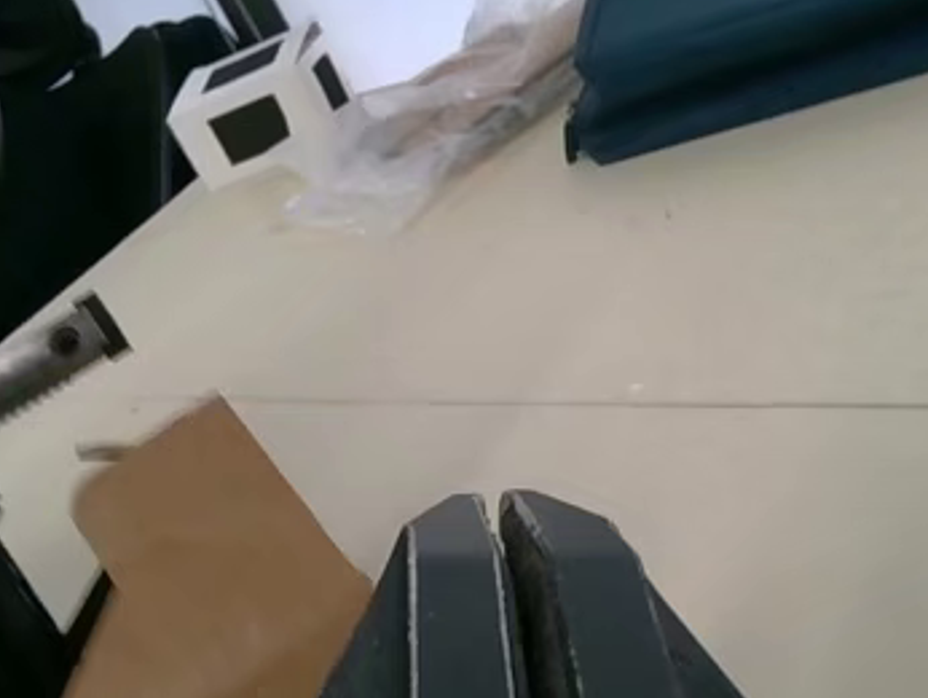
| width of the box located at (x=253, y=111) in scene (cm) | 8.9 |
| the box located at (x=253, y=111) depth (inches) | 30.1 |
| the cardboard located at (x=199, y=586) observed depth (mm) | 148 |
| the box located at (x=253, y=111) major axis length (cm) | 13.0 |
